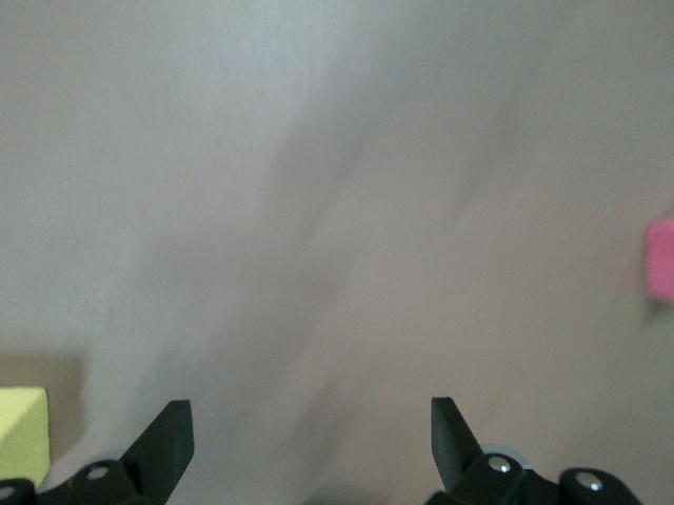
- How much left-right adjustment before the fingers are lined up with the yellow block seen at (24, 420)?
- left 0.168 m
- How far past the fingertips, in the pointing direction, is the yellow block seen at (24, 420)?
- 0.064 m
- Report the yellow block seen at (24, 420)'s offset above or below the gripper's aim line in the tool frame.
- down 0.043 m
